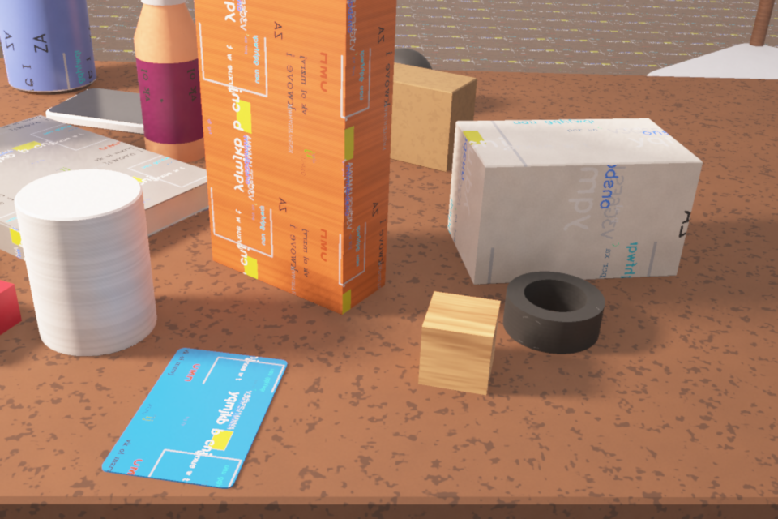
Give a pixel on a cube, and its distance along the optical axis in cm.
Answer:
[459,342], 37.2 cm

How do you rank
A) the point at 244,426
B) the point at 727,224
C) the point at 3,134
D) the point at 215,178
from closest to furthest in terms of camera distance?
the point at 244,426, the point at 215,178, the point at 727,224, the point at 3,134

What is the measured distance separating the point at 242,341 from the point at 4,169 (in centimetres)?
23.6

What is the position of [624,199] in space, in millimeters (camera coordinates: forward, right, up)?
(457, 128, 33)

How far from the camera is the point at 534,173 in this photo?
1.447 ft

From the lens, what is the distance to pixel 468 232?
0.477 meters

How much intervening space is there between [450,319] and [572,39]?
3478 mm

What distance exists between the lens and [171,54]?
0.569m

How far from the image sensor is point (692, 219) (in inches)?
21.91

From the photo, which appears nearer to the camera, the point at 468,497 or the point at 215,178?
the point at 468,497

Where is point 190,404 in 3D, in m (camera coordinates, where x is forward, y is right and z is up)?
(0.368, -0.087, -0.063)

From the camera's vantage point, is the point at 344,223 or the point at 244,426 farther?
the point at 344,223

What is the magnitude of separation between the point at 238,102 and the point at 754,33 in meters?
1.588

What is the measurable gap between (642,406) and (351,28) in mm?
213

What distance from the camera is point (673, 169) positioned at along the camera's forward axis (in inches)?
17.82

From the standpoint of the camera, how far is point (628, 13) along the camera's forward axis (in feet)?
13.565

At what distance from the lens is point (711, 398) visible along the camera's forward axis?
387 mm

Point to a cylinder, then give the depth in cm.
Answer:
(87,260), 37.3 cm

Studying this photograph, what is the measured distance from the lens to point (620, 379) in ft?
1.303
